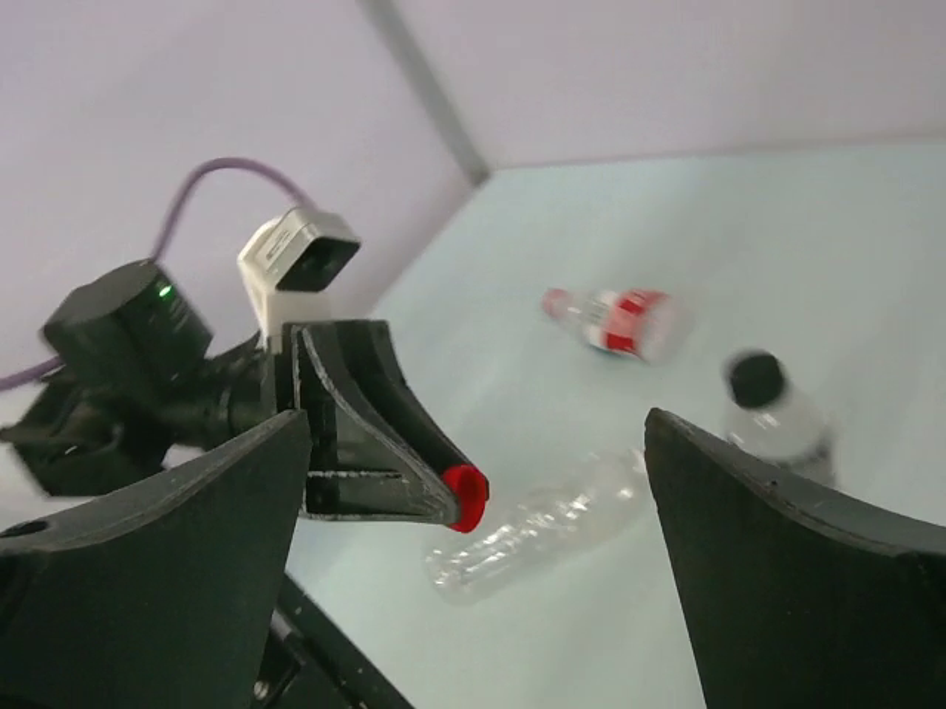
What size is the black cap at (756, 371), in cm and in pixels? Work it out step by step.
True span ≈ 3.0 cm
Edge pixels: (756, 352), (756, 408)
Span in the image = 408 - 352 = 56 px
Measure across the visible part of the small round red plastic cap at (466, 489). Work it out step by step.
True span ≈ 3.2 cm
Edge pixels: (463, 466), (472, 529)
Span in the image = sqrt((472 - 463)^2 + (529 - 466)^2) = 64 px
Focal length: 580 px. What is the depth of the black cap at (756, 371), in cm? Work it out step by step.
Distance from the camera = focal length * true span / span in the image = 580 * 3.0 / 56 = 31.1 cm
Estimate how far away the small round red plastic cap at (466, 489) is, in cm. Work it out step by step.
Distance from the camera = focal length * true span / span in the image = 580 * 3.2 / 64 = 29.0 cm
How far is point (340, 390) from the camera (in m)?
0.29
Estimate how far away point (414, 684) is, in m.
0.47
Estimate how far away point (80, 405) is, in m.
0.33
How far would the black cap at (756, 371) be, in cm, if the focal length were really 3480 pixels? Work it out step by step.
Distance from the camera = focal length * true span / span in the image = 3480 * 3.0 / 56 = 186.4 cm
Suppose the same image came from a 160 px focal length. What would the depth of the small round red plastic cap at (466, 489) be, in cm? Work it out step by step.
Distance from the camera = focal length * true span / span in the image = 160 * 3.2 / 64 = 8.0 cm
